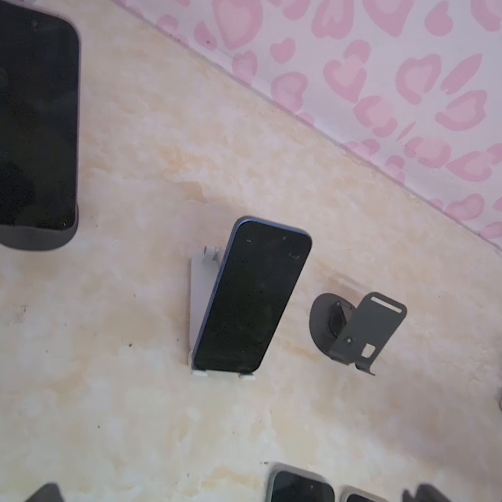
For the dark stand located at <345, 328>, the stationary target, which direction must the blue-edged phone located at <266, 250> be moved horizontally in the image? Right
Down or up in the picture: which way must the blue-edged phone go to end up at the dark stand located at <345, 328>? Down
